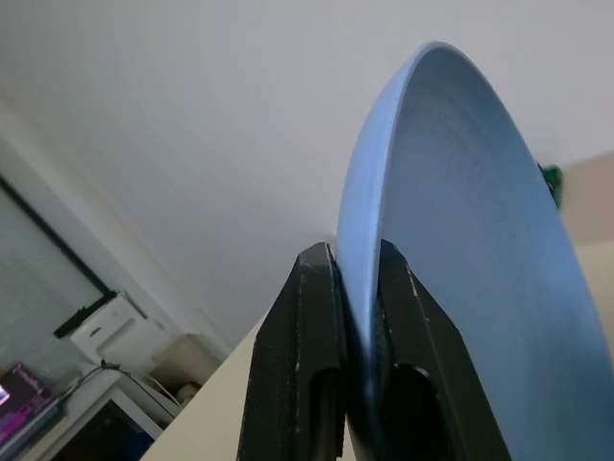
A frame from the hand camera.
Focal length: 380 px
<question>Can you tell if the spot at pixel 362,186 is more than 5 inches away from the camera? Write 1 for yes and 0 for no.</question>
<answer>0</answer>
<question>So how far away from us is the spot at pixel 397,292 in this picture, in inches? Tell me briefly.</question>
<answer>Somewhere near 2.6 inches.</answer>
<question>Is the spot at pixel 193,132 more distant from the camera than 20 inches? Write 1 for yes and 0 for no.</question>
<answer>1</answer>
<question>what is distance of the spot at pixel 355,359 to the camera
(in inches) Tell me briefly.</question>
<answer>Somewhere near 2.6 inches.</answer>
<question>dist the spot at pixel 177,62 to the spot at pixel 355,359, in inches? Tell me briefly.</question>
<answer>~34.7 inches</answer>
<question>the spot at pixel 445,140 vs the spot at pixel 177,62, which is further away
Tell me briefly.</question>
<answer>Farther: the spot at pixel 177,62</answer>
